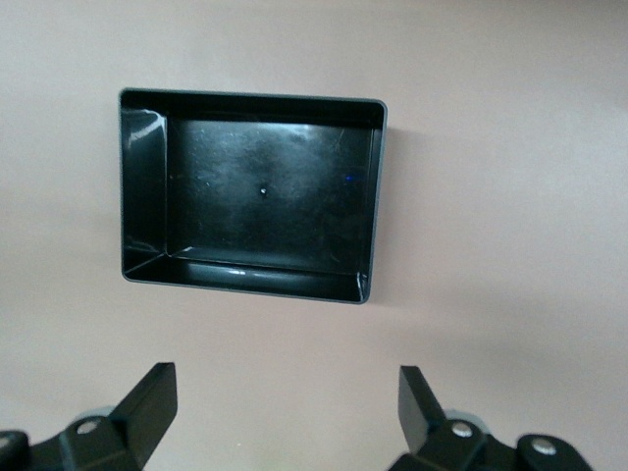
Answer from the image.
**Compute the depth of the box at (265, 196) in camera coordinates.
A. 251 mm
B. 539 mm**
B

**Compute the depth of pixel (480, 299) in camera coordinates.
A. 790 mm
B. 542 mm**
B

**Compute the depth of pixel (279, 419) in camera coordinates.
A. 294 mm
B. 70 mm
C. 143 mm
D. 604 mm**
D

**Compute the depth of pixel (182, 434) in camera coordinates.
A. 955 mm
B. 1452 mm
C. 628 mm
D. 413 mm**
C

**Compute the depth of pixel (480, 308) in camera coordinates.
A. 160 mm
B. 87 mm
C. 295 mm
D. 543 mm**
D

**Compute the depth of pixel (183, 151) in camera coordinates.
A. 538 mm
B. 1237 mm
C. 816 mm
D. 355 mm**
A

